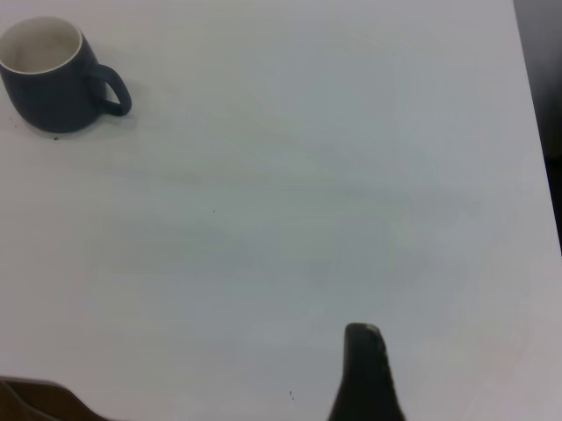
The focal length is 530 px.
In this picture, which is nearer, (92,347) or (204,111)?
(92,347)

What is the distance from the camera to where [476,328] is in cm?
47.3

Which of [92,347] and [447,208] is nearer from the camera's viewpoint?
[92,347]

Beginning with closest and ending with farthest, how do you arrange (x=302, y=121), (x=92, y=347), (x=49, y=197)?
(x=92, y=347) < (x=49, y=197) < (x=302, y=121)

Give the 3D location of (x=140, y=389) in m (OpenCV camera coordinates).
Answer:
(-0.110, 0.143, 0.438)

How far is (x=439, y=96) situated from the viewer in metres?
0.598

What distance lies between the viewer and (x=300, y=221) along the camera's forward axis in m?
0.517

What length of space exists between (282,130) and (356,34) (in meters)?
0.170

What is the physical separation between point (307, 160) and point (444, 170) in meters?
0.141

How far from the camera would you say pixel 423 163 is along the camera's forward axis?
1.819 ft

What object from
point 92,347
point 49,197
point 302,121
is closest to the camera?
point 92,347

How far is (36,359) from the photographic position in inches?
17.59

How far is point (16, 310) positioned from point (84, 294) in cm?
5.8

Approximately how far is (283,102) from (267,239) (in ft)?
0.553

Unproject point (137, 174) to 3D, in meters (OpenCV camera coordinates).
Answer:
(-0.139, -0.041, 0.536)

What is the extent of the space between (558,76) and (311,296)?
2.339 feet

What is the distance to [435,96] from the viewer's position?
598mm

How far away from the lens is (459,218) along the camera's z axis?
0.525 meters

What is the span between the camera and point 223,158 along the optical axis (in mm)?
549

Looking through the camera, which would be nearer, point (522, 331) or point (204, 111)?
point (522, 331)

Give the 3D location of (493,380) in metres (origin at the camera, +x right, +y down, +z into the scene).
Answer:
(0.182, 0.139, 0.452)

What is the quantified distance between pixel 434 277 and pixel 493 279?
0.054 metres

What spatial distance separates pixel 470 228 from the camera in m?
0.520
